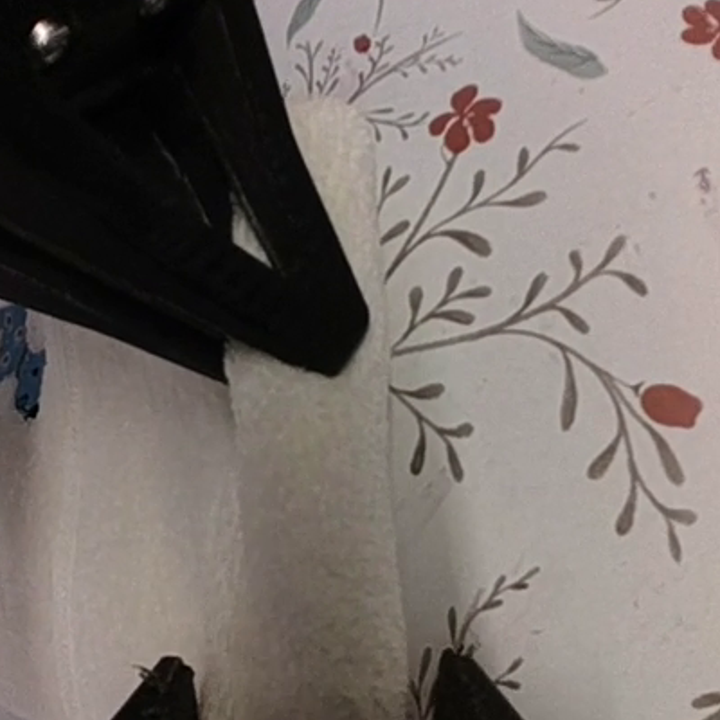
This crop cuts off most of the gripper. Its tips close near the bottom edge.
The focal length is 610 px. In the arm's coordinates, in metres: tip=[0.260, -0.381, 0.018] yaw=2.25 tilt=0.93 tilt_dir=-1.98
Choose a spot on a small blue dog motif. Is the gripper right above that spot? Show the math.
Small blue dog motif: pixel (18, 364)
Going straight down, the gripper lands at: (317, 685)
Offset right in the picture ≈ -0.113 m
Offset up in the picture ≈ 0.082 m
Picture right, in the arm's axes = (cos(yaw), sin(yaw)) = (cos(2.25), sin(2.25)) = (-0.628, 0.778)
Picture up, in the arm's axes = (-sin(yaw), cos(yaw)) = (-0.778, -0.628)
Move = offset right × picture right + offset up × picture up = -0.113 × (-0.628, 0.778) + 0.082 × (-0.778, -0.628) = (0.007, -0.139) m
New position = tip + move = (0.260, -0.381) + (0.007, -0.139) = (0.267, -0.520) m
Length of the move = √(0.007² + (-0.139)²) = 0.139 m
Lined up (within 0.02 m)? 0.139 ≥ 0.02, so no
